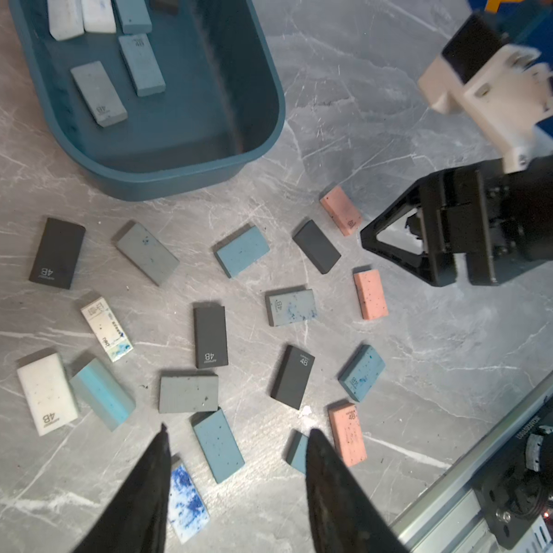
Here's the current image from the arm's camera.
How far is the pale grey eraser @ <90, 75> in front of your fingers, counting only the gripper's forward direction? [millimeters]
223 mm ahead.
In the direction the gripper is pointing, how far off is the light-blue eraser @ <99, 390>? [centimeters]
Roughly 9.2 cm ahead of the tips.
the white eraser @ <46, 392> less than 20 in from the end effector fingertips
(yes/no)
yes
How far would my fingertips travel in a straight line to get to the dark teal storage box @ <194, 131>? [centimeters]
My estimate: 25.1 cm.
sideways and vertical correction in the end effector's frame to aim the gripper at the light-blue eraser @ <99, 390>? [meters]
It's 0.097 m to the left and 0.076 m down.
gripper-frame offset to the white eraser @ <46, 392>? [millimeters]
Measured from the fingertips in gripper coordinates, the white eraser @ <46, 392> lies 129 mm to the left, 72 mm down and 87 mm forward.
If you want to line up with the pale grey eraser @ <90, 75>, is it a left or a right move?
Pretty sure it's left.
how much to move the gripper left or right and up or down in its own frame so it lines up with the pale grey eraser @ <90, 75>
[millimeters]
Aligning the claw with the pale grey eraser @ <90, 75> in the end effector's frame takes 120 mm to the left and 107 mm up.
